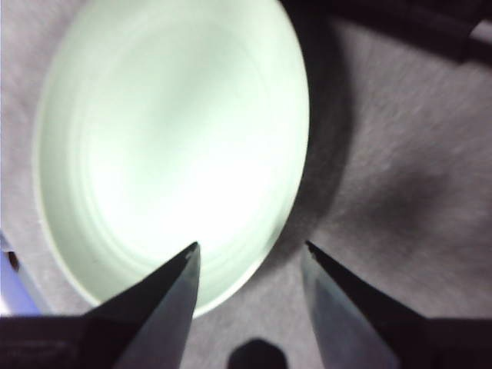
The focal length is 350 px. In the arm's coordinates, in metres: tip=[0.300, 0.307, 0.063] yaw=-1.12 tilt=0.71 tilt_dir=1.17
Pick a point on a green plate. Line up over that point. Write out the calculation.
Green plate: pixel (170, 147)
Where the gripper would land: (305, 258)
Error right in the picture: about -0.081 m
Error up in the picture: about 0.062 m
Picture right, in the arm's axes = (cos(yaw), sin(yaw)) = (cos(-1.12), sin(-1.12)) = (0.436, -0.900)
Picture up, in the arm's axes = (-sin(yaw), cos(yaw)) = (0.900, 0.436)
Move = error right * picture right + error up * picture up = -0.081 * (0.436, -0.900) + 0.062 * (0.900, 0.436) = (0.020, 0.100) m
Goal = tip + move = (0.300, 0.307) + (0.020, 0.100) = (0.320, 0.407) m
Length of the move = sqrt(0.020^2 + 0.100^2) = 0.102 m
Lined up already (within 0.02 m)? 0.102 >= 0.02, so no
